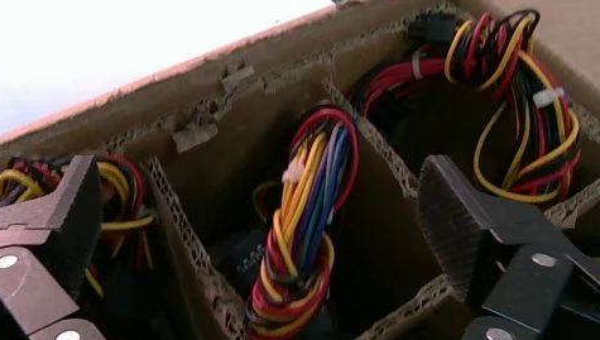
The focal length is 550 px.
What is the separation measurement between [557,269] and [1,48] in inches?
24.37

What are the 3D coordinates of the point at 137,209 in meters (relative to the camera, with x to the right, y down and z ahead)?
(-0.058, 0.014, 0.189)

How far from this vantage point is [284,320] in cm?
16.1

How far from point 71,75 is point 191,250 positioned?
18.03 inches

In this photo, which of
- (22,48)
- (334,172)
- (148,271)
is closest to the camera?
(334,172)

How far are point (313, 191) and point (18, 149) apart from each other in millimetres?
98

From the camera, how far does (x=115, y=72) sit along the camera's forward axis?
0.57 m

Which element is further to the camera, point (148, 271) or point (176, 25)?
point (176, 25)

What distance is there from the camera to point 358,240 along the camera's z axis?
0.24 meters

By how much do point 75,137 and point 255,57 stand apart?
72mm

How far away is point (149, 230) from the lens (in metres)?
0.20

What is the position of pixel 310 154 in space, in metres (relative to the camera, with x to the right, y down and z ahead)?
(0.002, -0.005, 0.171)

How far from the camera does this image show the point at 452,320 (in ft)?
0.61

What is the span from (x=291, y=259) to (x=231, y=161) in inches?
3.12

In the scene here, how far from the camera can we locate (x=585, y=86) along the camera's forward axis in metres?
0.23

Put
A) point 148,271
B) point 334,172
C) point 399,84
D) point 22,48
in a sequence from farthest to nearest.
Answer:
point 22,48 → point 399,84 → point 148,271 → point 334,172

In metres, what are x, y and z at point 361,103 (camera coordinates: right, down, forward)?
(0.026, -0.029, 0.244)

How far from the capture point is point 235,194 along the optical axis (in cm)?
24.5

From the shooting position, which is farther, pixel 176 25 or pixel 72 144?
pixel 176 25

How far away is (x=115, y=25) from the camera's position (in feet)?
2.02

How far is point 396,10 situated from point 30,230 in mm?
178

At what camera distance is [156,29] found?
0.62m
